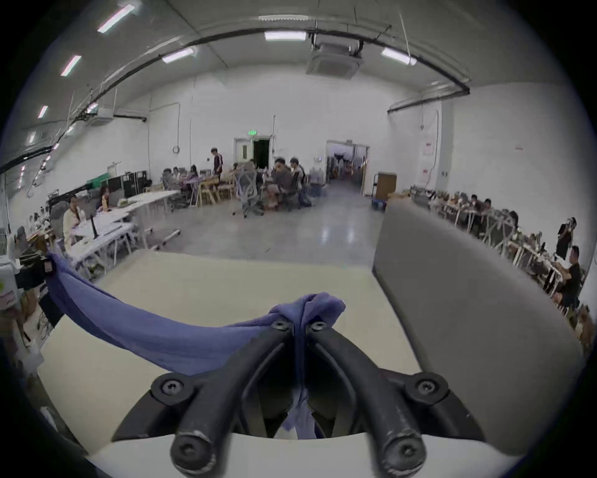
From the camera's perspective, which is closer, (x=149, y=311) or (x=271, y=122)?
(x=149, y=311)

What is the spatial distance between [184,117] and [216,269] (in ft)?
25.516

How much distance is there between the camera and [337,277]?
1.065 metres

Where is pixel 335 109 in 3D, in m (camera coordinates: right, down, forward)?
(1.391, -4.847, 5.365)

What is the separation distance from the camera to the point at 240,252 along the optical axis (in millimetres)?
2336

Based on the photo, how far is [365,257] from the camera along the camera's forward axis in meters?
2.416

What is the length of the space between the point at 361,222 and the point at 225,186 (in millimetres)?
3956

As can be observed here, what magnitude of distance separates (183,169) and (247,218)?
4.943 metres

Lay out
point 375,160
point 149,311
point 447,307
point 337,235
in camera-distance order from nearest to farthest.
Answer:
point 447,307, point 149,311, point 337,235, point 375,160

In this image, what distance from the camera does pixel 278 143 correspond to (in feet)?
19.496

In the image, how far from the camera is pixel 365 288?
96.6 cm

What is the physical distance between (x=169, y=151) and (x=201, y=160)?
1754 mm

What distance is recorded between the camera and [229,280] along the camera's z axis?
98.0 cm

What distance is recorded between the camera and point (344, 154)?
20.514ft

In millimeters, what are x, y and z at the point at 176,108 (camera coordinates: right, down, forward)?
(-5151, -5517, 4868)

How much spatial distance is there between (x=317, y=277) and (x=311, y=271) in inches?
2.88

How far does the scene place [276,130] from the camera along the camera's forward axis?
5718 millimetres

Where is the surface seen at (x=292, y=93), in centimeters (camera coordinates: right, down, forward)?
(-23.3, -537.8, 508.7)

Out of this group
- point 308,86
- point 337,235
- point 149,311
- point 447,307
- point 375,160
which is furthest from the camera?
point 375,160

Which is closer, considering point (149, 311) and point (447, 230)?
point (447, 230)

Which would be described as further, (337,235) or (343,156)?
(343,156)

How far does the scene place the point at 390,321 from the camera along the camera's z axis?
2.395ft

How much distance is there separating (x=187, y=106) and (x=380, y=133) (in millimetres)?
7887
